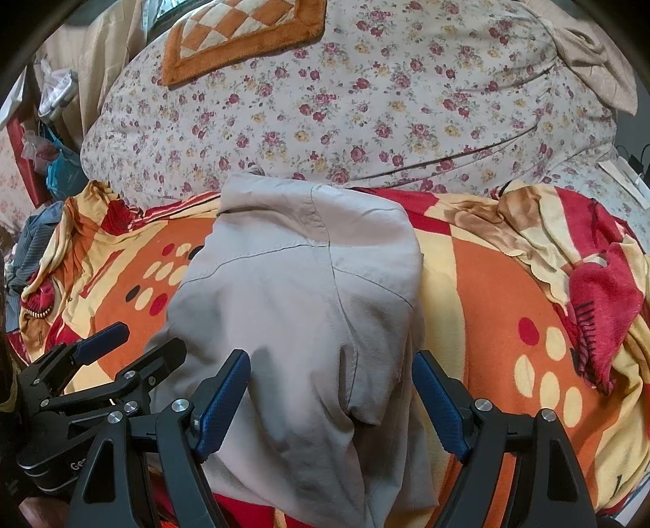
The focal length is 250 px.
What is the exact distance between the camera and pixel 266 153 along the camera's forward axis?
1.314 feet

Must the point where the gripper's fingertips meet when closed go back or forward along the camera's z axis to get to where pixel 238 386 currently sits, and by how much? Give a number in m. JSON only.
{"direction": "back", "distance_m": 0.030}

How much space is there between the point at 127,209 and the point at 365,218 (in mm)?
679

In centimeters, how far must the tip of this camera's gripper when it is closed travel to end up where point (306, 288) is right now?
4.3

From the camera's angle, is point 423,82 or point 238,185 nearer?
point 238,185

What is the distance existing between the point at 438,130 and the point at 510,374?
0.375m

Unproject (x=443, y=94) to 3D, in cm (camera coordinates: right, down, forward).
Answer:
(20.5, -33.9, 31.0)

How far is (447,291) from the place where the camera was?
8.93 inches

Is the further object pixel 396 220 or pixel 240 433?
pixel 396 220

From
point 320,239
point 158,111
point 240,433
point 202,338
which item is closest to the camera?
point 240,433

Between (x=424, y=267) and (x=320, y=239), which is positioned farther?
(x=424, y=267)

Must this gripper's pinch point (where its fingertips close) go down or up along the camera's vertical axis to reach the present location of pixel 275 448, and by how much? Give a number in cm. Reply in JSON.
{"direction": "down", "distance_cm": 3.9}

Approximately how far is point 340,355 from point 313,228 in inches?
4.42

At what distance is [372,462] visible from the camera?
10.6 cm

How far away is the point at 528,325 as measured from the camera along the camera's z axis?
7.31 inches

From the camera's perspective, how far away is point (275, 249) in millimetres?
187

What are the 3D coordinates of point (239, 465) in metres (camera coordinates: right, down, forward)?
(-0.043, 0.088, 0.094)

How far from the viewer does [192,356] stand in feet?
0.502

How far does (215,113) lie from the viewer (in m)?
0.391

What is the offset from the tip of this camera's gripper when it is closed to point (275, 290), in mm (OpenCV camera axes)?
(-34, -34, 27)

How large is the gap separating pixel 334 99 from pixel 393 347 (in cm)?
42.7

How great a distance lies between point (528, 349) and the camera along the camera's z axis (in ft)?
0.555

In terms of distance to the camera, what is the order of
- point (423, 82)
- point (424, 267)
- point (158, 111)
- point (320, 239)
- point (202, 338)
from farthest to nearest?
point (158, 111) → point (423, 82) → point (424, 267) → point (320, 239) → point (202, 338)

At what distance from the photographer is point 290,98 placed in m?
0.358

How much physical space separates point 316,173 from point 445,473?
1.436 feet

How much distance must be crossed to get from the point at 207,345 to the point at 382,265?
12.9 centimetres

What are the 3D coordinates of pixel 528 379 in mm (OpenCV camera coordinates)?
(172, 80, 152)
